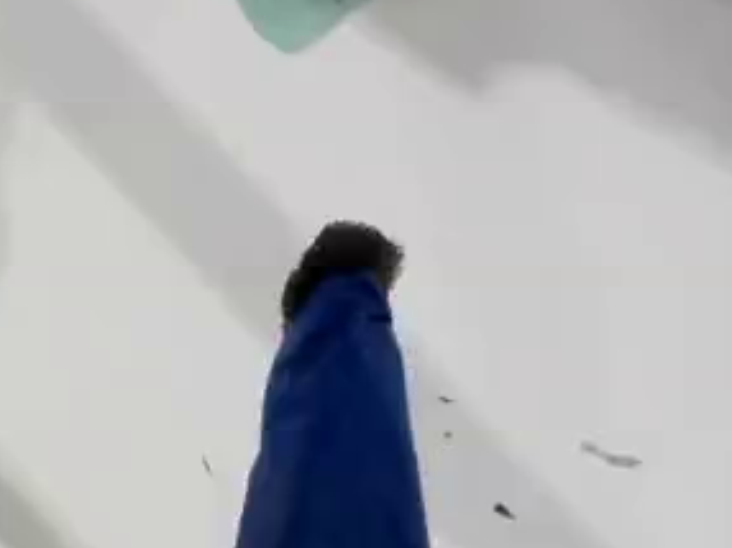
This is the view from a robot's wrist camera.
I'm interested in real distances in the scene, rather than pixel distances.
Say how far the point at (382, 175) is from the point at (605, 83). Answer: Around 4.6 cm
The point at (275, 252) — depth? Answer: Around 24.8 cm
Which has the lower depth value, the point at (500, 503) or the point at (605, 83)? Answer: The point at (605, 83)
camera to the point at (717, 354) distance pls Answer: Around 20.9 cm
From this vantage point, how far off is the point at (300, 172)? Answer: Around 23.6 cm
